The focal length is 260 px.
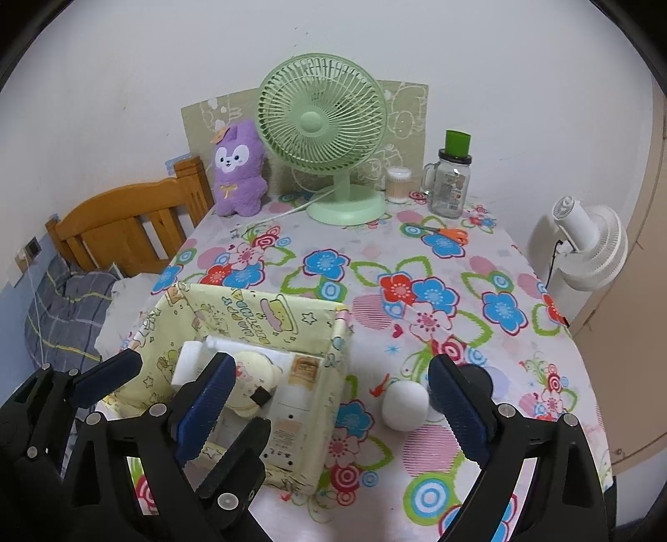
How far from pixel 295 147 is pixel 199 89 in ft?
1.192

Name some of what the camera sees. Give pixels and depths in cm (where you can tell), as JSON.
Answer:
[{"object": "black round disc", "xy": [480, 377], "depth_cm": 23.1}, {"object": "white floor fan", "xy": [588, 246]}, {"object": "cotton swab tub", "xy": [398, 186], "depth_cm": 52.9}, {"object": "round cream compact", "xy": [250, 377], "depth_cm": 25.2}, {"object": "white remote", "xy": [292, 413], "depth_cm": 21.4}, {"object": "yellow cartoon-print fabric box", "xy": [259, 317], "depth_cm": 24.7}]

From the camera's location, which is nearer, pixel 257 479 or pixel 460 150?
pixel 257 479

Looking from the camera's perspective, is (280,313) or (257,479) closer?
(257,479)

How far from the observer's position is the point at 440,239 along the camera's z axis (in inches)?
17.55

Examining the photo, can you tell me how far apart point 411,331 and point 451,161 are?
0.350 m

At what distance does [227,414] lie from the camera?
23.1 cm

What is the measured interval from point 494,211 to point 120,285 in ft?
3.569

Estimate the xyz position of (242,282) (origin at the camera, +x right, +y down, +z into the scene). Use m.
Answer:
(-0.140, -0.004, 0.389)

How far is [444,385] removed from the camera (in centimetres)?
9.3

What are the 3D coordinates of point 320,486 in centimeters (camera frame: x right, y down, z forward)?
(-1.0, 18.5, 18.4)

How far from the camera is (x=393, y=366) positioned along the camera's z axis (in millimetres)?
273

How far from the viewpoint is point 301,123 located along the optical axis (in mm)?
325

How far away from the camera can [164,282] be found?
1.321 ft

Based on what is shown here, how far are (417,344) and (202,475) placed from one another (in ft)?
0.940

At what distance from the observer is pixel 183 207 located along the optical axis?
25.27 inches

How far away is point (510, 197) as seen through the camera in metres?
0.586

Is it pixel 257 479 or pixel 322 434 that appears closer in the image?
pixel 257 479
